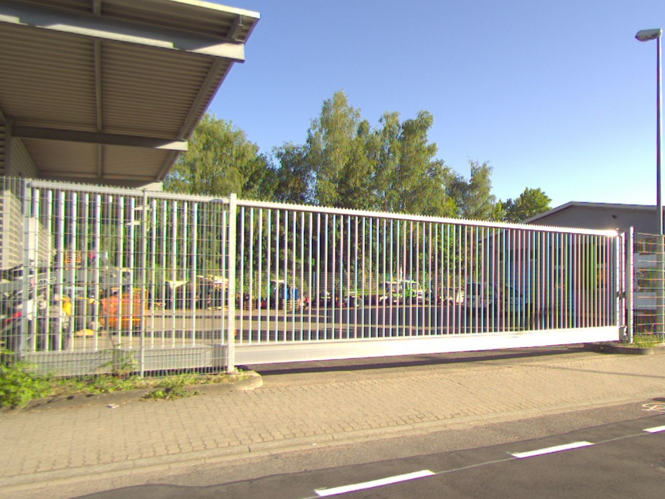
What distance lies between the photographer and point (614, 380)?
7.77 meters

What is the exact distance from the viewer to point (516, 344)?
462 inches

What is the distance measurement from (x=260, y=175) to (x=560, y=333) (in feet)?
145

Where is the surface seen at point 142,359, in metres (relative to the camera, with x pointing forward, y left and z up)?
(7.54, 2.56, -1.45)

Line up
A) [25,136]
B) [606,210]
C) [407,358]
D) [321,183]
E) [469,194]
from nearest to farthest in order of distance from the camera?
[407,358]
[25,136]
[606,210]
[321,183]
[469,194]

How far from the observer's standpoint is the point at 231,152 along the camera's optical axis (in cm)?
4911

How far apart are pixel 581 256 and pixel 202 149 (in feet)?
139

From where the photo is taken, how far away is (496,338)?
9897 millimetres

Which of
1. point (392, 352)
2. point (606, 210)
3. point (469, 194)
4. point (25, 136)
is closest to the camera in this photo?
point (392, 352)

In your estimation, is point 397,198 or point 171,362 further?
point 397,198

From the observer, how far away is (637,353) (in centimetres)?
979

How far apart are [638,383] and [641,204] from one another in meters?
19.2

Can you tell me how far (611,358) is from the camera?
9361mm

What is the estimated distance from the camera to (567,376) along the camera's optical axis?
802 centimetres

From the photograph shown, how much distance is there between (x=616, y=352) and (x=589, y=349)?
1.72 ft

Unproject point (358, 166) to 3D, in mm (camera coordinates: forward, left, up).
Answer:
(51753, -2678, 7741)

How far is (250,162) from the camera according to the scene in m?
50.7

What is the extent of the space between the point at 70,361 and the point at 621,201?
2457 cm

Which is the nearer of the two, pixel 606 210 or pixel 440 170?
pixel 606 210

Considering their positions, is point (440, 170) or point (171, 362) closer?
point (171, 362)

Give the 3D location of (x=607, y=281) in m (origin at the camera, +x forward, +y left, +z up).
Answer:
(11.32, -6.30, -0.70)

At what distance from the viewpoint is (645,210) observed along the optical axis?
23.3 m

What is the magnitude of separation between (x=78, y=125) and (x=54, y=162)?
6736mm
